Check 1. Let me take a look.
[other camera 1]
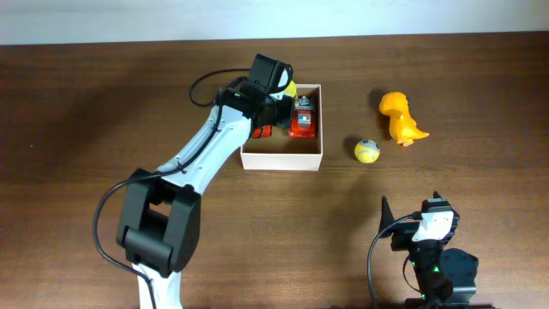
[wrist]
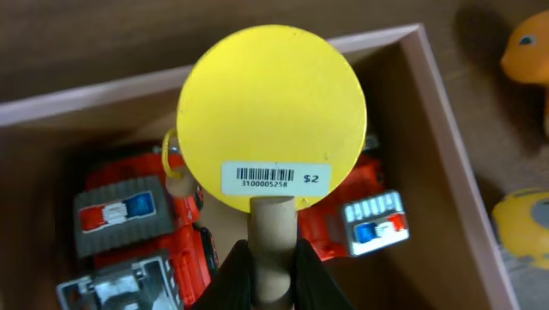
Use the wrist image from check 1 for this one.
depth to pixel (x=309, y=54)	6.9 cm
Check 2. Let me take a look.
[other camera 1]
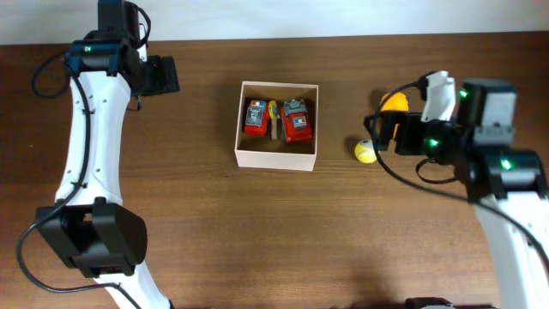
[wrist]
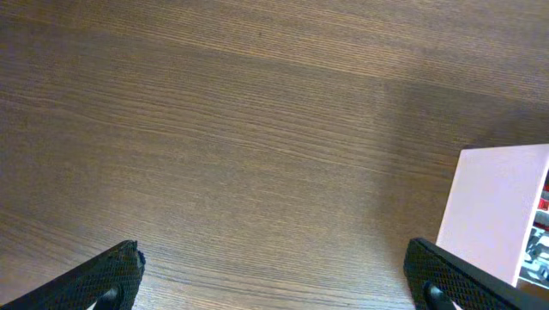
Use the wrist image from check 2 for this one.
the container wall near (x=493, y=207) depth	23.4 cm
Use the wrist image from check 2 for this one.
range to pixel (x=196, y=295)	31.5 cm
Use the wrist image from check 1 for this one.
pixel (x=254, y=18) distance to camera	22.6 cm
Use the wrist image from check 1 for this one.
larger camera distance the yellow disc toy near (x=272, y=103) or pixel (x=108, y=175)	Pixel (x=108, y=175)
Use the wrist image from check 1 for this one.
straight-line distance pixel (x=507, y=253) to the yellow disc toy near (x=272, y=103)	27.9 cm
